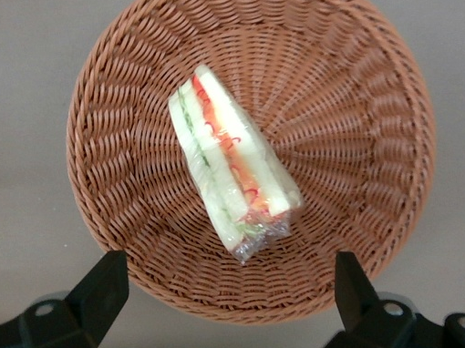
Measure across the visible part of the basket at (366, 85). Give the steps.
True size: about 28.9 cm
Edge pixels: (125, 9), (377, 274)
Size in pixels = sqrt((377 - 125)^2 + (274 - 9)^2) = 366 px
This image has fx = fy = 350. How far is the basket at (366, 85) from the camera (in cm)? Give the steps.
Distance from the camera = focal length * true size / size in pixels = 350 * 28.9 / 366 = 27.6 cm
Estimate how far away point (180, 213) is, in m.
0.332
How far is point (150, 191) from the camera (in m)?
0.331
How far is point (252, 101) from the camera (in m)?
0.313
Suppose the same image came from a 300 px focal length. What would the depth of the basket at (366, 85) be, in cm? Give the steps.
Distance from the camera = focal length * true size / size in pixels = 300 * 28.9 / 366 = 23.7 cm
